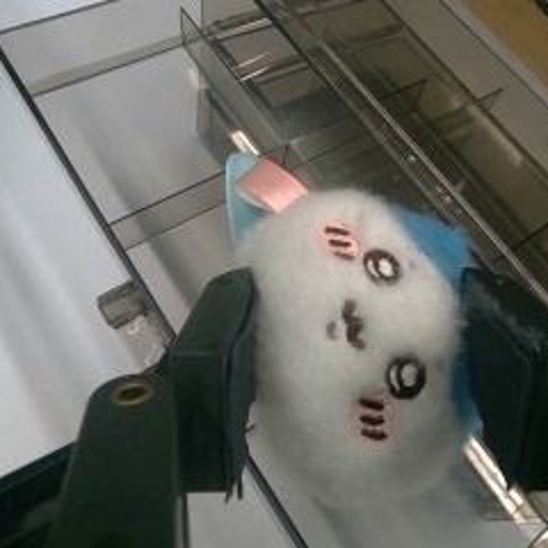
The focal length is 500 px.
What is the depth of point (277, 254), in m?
0.087
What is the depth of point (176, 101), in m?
0.280
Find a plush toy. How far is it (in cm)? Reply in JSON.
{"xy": [366, 409], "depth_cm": 8.5}
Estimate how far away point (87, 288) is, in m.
0.221
